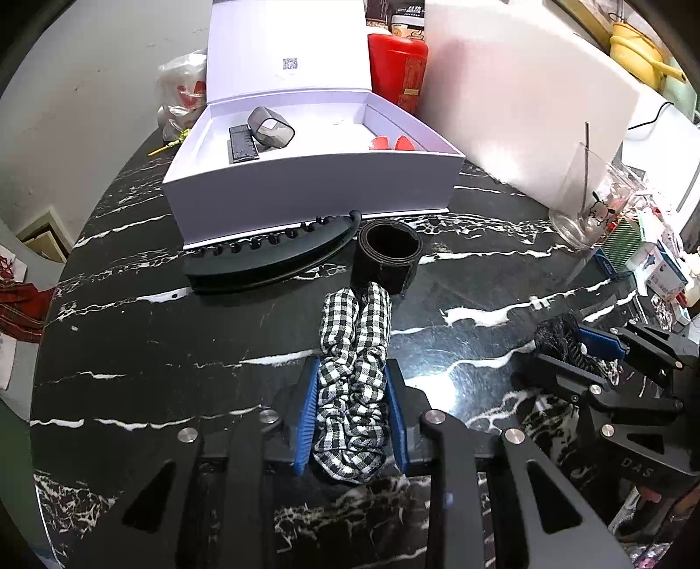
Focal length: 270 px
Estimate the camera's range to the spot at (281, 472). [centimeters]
That's 6.6 centimeters.
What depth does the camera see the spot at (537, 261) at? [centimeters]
20.4 centimeters.
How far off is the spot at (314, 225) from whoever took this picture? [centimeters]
Somewhere near 17.3 centimeters.
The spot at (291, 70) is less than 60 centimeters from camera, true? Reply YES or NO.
YES
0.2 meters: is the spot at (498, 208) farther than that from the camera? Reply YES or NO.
YES
